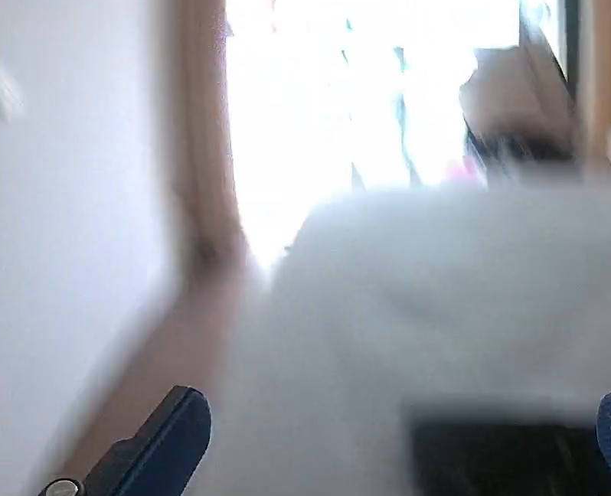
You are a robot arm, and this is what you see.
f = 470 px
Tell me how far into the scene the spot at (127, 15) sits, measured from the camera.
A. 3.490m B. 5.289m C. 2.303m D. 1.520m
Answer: D.
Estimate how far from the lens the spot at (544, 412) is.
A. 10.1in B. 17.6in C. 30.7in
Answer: B.
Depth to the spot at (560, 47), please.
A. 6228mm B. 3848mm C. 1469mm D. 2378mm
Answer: D.
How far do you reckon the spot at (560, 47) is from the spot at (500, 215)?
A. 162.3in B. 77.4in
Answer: B.
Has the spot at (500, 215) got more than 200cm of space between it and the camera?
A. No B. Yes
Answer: A.
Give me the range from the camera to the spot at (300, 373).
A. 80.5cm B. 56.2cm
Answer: B.
